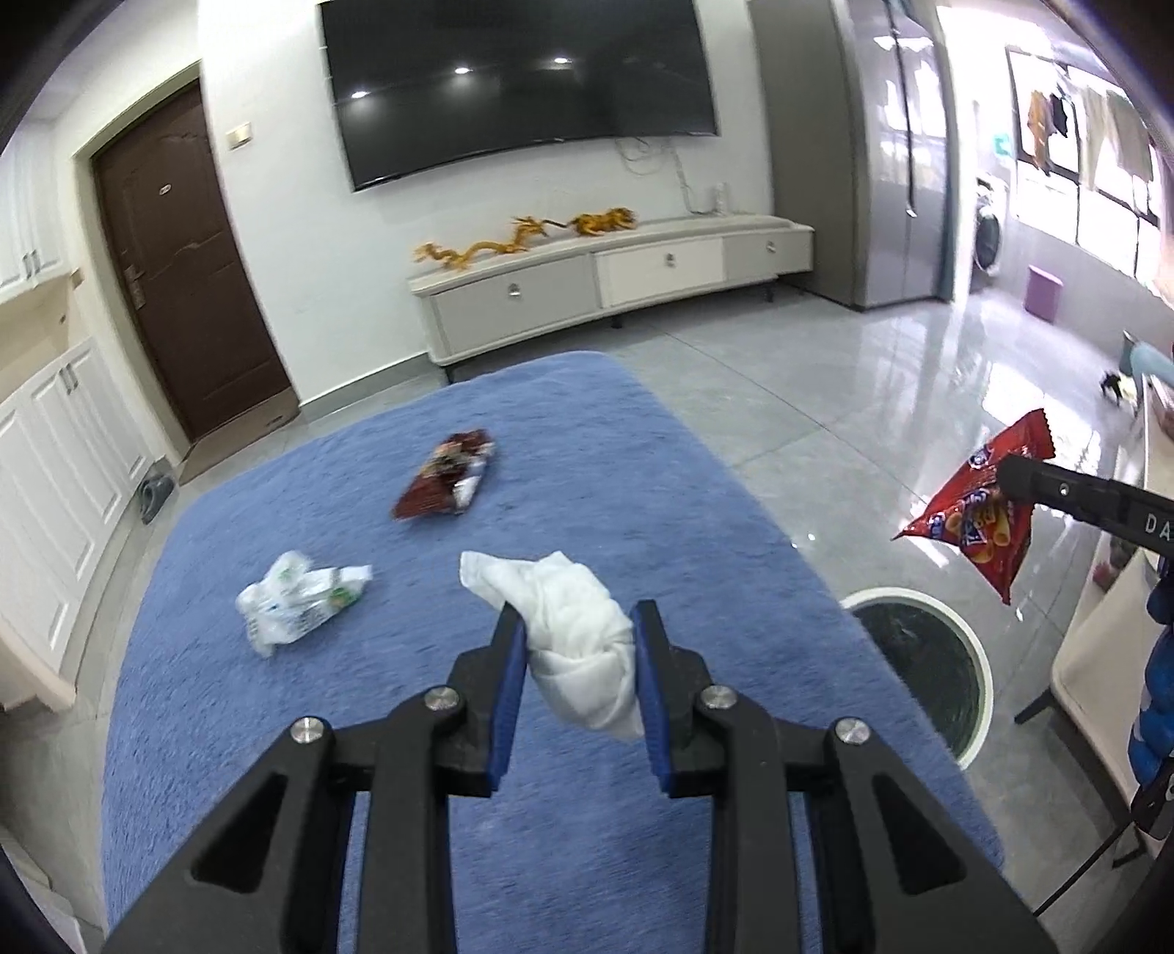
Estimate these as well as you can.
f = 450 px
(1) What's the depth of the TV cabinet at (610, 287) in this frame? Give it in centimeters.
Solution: 155.3 centimeters.
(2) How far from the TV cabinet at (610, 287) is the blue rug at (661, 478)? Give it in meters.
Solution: 1.450 meters.
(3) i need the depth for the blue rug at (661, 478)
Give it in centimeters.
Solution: 32.0 centimeters.
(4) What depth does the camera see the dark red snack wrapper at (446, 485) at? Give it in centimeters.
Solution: 32.1 centimeters.
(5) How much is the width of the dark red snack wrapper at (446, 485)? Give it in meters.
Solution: 0.044 meters.
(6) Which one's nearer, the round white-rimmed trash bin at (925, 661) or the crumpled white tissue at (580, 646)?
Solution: The crumpled white tissue.
